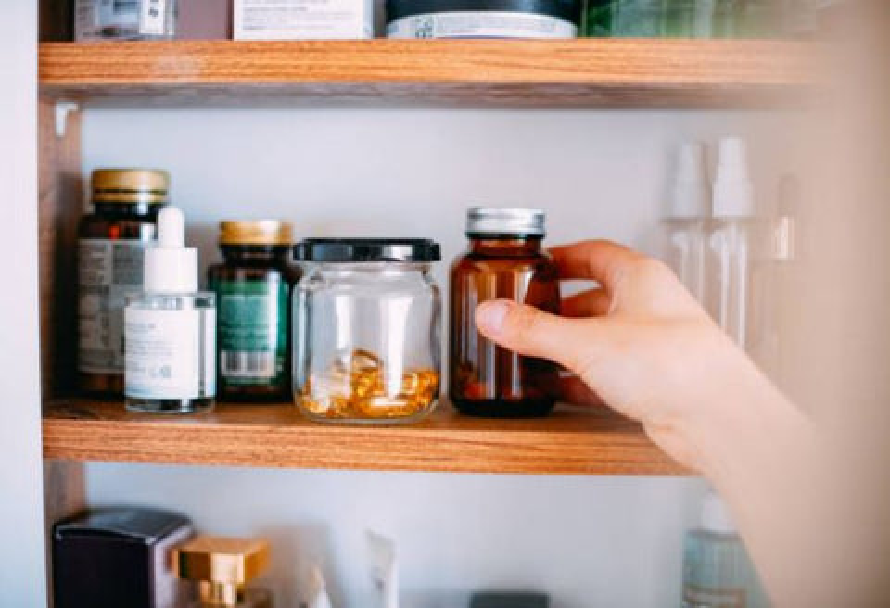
Q: Is it more than 500mm from the camera to the black jar lid at column 368, row 251? (Y/N)
A: Y
Q: Can you tell if the clear glass jar is more than 1000mm away from the camera? (Y/N)
A: N
Q: What's the camera depth reading for the dropper bottle at column 171, row 329? Reply in plain English.
A: Approximately 701mm.
Q: Depth reading at the cylindrical container at column 112, row 269? Reply in plain English.
A: The depth is 742mm.
Q: Pixel column 722, row 397 is how far from the camera? Reply in plain English.
A: Looks like 649mm.
